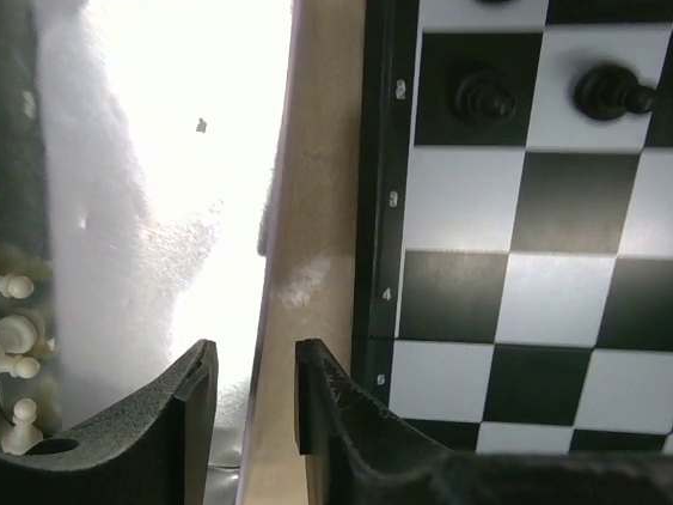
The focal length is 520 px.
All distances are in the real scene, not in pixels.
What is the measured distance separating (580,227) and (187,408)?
12.6 centimetres

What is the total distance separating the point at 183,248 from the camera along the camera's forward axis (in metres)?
0.180

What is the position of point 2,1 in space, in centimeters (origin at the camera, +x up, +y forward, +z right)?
(7.9, 15.2, -10.5)

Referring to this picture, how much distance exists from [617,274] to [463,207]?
0.172ft

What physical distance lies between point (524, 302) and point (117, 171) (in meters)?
0.141

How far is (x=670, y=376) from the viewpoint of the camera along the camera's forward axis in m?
0.177

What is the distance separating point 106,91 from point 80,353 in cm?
10.4

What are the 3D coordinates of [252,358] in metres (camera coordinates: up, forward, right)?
(-0.041, 0.196, -0.033)

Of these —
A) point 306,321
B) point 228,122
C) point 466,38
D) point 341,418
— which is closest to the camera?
point 341,418

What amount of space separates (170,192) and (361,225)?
0.067 meters

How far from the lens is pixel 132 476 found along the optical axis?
59 millimetres

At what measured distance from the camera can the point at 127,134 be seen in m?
0.166

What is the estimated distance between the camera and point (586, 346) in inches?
6.83

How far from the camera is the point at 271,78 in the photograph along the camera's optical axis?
0.524ft

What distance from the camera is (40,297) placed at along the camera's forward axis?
0.188 m

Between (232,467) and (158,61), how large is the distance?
0.539 feet

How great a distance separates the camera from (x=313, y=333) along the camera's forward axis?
19.1 centimetres

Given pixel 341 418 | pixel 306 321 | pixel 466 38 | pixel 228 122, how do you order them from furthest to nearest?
pixel 306 321 > pixel 228 122 > pixel 466 38 > pixel 341 418

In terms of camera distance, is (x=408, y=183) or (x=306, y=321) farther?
(x=306, y=321)

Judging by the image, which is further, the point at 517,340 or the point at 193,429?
the point at 517,340

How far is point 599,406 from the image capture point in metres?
0.181

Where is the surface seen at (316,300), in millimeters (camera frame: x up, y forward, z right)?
(-18, 187, -8)

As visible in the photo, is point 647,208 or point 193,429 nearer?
point 193,429
